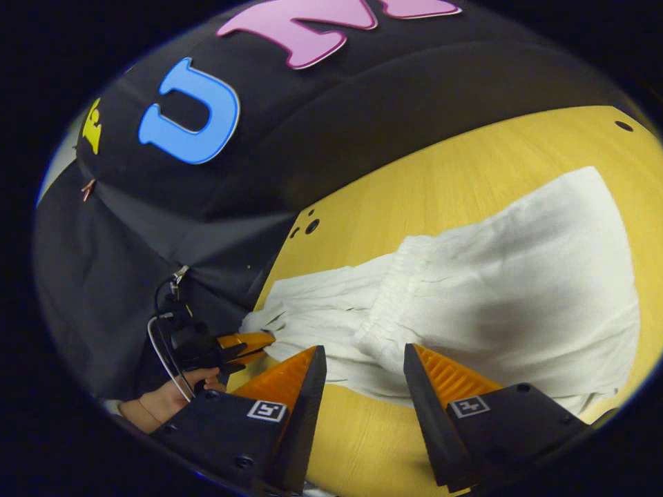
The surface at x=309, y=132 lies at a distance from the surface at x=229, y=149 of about 20.6 cm.
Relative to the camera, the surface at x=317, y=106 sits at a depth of 36.9 cm.
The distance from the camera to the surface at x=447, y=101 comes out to 31.9 cm.
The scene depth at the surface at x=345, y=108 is 37.4 cm.
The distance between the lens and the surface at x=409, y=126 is 40.7 cm.
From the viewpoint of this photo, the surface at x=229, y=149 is 46.1 cm away.
